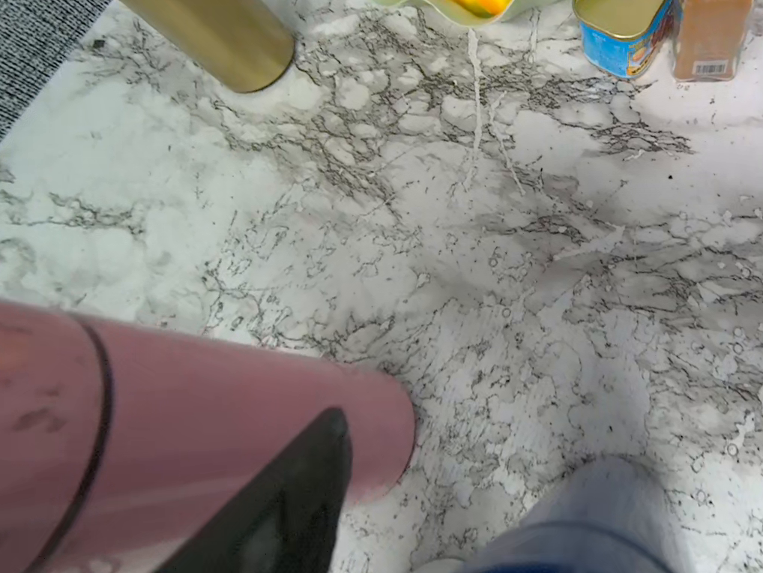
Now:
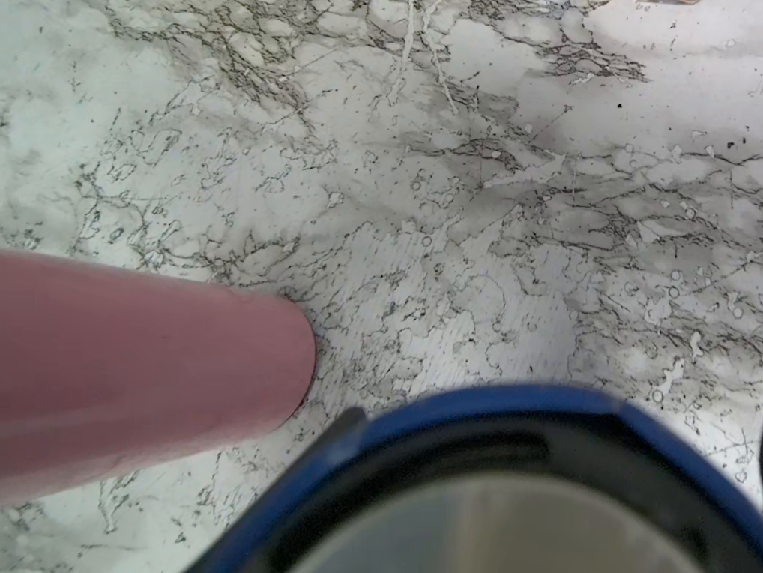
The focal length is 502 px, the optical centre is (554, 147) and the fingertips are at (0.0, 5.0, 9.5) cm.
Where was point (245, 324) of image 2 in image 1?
[352, 396]
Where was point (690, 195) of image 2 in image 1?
[744, 255]
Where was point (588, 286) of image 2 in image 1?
[657, 347]
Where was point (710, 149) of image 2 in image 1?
[758, 211]
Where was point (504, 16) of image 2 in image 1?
[560, 105]
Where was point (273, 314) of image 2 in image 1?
[375, 386]
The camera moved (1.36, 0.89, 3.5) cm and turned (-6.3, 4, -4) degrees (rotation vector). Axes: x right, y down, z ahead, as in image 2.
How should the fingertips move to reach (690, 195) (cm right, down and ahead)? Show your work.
Same point in image 1: (744, 255)
Lens distortion: small, but non-square pixels can throw off triangulation
Depth ≈ 26.5 cm
Right of the camera ≈ 7.2 cm
Down from the camera ≈ 2.3 cm
From the fingertips = (right, down, depth) − fingertips = (7.2, 2.3, 26.5) − (0.0, 5.0, 9.5) = (7.2, -2.7, 17.0) cm
Between the fingers? no
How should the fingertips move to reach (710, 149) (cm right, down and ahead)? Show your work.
Same point in image 1: (758, 211)
Lens distortion: small, but non-square pixels can throw off triangulation
Depth ≈ 27.1 cm
Right of the camera = (x − centre x) × depth / focal length = (710 − 554) × 27.1 / 502 = 8.4 cm
Down from the camera = (y − centre y) × depth / focal length = (149 − 147) × 27.1 / 502 = 0.1 cm
From the fingertips = (right, down, depth) − fingertips = (8.4, 0.1, 27.1) − (0.0, 5.0, 9.5) = (8.4, -4.9, 17.6) cm
Between the fingers? no
